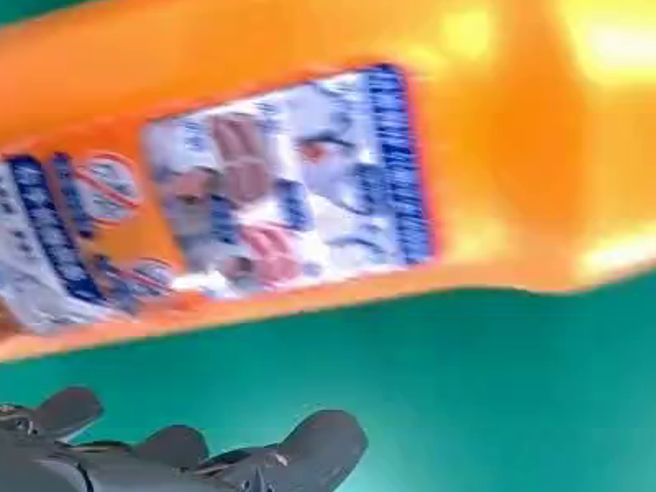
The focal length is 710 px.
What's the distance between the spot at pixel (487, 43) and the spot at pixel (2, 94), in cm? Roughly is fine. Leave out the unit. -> 8
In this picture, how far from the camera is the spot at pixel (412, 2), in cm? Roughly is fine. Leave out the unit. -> 11
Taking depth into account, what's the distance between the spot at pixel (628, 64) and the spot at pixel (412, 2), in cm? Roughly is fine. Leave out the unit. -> 3
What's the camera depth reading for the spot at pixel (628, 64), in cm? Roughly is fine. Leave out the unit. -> 12
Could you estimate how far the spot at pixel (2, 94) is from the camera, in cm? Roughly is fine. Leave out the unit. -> 12
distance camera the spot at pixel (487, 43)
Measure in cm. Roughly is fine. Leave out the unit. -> 12
